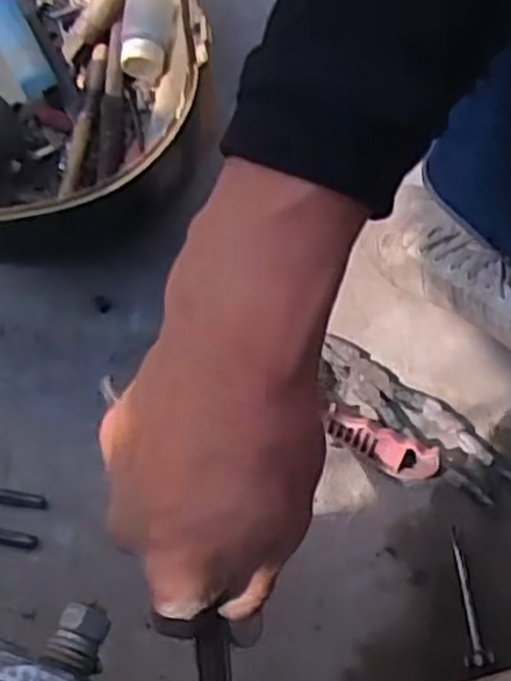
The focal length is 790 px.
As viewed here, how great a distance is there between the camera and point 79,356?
2.189 feet

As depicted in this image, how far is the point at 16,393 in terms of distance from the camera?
2.155ft

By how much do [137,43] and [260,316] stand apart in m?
0.541

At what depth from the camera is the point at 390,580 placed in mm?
597

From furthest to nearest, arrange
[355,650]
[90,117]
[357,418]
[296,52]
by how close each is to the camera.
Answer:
1. [90,117]
2. [357,418]
3. [355,650]
4. [296,52]

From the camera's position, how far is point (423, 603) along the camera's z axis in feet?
1.930

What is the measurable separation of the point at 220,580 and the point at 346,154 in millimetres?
155

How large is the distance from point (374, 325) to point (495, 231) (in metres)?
0.173

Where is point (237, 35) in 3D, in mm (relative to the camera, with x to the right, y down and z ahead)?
(-18, -320, 850)

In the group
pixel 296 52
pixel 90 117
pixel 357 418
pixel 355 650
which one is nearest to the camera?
pixel 296 52

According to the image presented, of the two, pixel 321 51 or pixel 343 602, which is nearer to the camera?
pixel 321 51

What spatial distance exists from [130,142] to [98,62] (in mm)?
82

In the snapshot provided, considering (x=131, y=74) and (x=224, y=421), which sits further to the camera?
(x=131, y=74)

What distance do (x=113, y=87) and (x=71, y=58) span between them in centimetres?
6.0

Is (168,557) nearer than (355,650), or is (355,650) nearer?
(168,557)

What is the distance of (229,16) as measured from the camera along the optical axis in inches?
33.02

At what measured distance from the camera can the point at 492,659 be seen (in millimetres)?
558

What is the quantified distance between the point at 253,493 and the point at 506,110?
0.300m

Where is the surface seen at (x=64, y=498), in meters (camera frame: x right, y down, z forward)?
(-0.150, 0.125, 0.615)

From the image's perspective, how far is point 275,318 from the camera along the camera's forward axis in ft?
0.825

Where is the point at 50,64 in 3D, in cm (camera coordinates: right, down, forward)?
(-18.4, -24.8, 73.1)

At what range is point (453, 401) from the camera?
0.660m

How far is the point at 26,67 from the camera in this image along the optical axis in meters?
0.722
